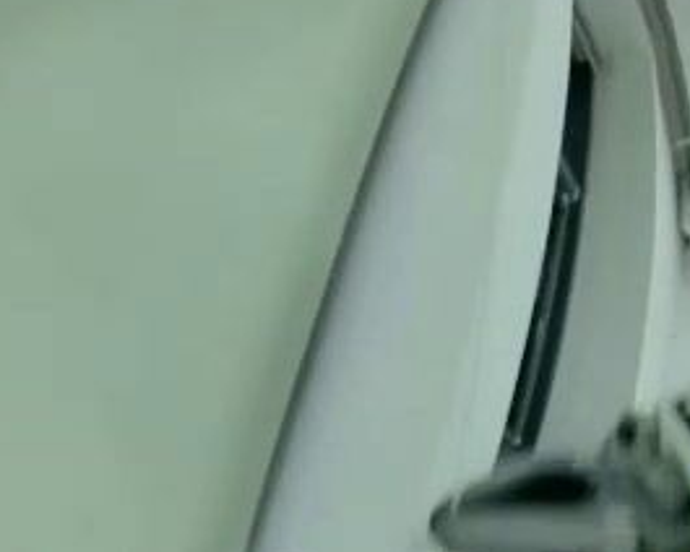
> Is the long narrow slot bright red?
No, it's dark, nearly black.
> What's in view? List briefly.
Plain greenish surface, pale panel with a narrow opening, blurry gripper part
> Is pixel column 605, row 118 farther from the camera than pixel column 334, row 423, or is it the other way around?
pixel column 605, row 118
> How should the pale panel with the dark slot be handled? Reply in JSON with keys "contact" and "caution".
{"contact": "touch the smooth pale surface gently", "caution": "keep the gripper from catching in the dark slot"}
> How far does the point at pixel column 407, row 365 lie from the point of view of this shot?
11.2 inches
